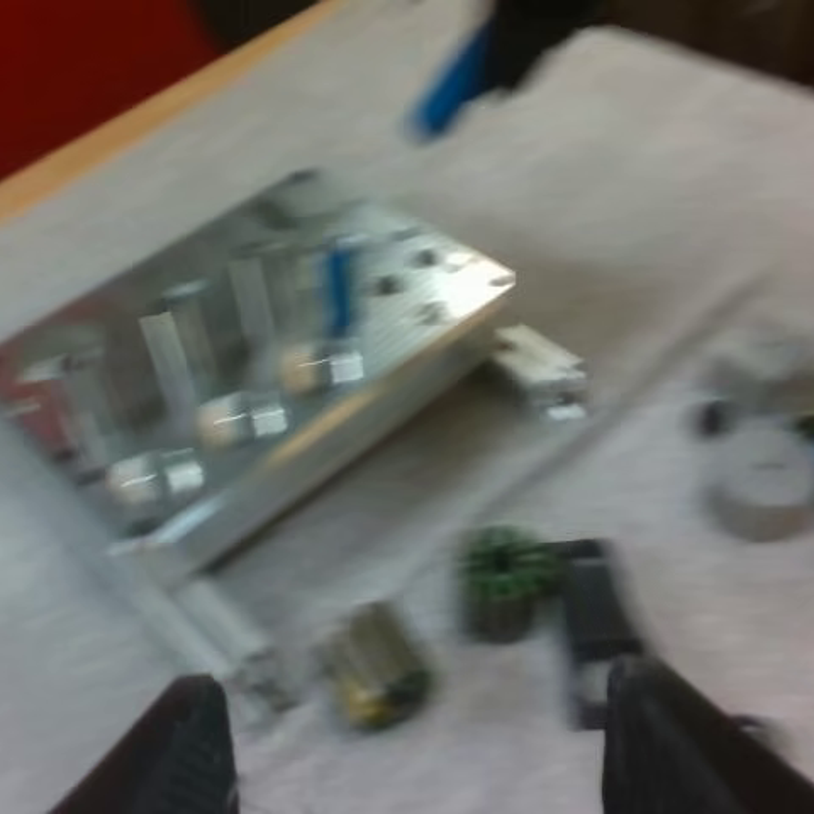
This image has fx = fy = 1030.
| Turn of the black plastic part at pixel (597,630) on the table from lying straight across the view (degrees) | 90 |
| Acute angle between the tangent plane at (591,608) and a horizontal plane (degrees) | 2 |
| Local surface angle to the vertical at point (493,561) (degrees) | 88 |
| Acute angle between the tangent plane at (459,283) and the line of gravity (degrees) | 89 |
